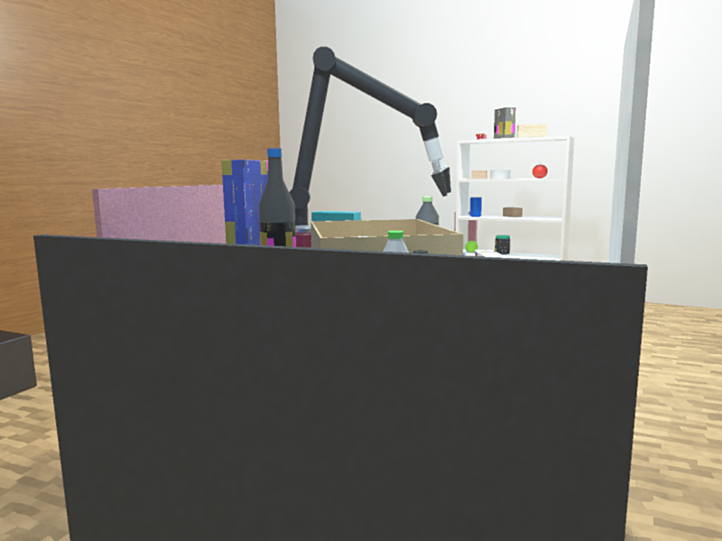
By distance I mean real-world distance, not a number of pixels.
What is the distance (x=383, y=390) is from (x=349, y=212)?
2.131 m

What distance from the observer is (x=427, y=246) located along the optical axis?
1.108 meters

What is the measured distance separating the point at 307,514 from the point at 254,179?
761mm

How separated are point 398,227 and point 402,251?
0.471 metres

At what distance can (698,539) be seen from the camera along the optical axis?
4.209 feet

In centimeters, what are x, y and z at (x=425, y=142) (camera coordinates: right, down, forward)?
(19.1, -37.9, 157.6)

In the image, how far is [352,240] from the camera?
3.555 ft

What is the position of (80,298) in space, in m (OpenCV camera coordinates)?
(-0.541, 0.055, 1.026)

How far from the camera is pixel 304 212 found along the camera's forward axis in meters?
1.590

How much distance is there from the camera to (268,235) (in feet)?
3.623

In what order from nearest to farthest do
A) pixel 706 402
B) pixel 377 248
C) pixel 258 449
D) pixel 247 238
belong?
pixel 258 449
pixel 377 248
pixel 247 238
pixel 706 402

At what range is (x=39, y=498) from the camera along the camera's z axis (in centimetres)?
147.9

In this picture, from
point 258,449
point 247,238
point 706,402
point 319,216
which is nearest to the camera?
point 258,449

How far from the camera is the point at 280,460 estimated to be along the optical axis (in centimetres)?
89.6

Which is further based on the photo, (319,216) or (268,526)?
(319,216)

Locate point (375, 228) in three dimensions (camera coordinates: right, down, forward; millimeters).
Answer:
(42, -117, 1488)

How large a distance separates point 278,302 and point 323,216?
2.092m

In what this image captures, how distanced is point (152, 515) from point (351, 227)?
0.834 metres

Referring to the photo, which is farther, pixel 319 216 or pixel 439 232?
pixel 319 216

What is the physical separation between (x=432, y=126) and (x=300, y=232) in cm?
49.7

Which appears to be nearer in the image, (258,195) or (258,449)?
(258,449)

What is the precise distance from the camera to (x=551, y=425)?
70.2cm

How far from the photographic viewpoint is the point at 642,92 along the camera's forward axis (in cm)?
78.5
